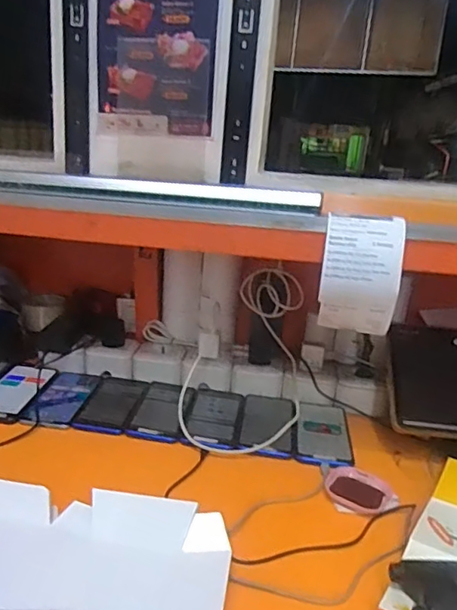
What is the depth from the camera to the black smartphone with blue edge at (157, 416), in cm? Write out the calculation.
Edge pixels: (154, 382), (154, 440)
Physical size parallel to the image plane ≈ 8.5 cm
Size in the image = 440 - 382 = 58 px
Focal length ≈ 550 px
Depth = focal length · physical size / size in the image = 550 · 8.5 / 58 = 80.6 cm
